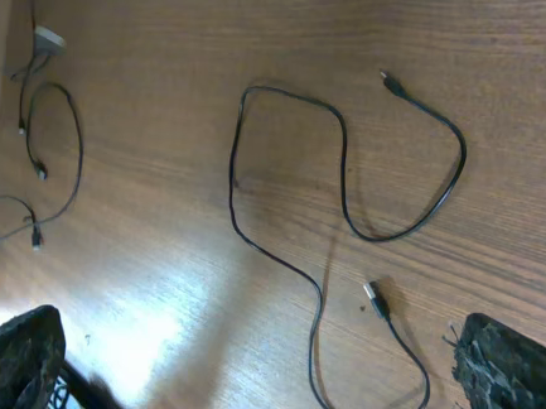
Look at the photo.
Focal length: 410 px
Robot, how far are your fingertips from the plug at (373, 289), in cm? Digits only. 25.8
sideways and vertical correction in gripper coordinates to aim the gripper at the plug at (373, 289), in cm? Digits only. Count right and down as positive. (8.7, 14.7)
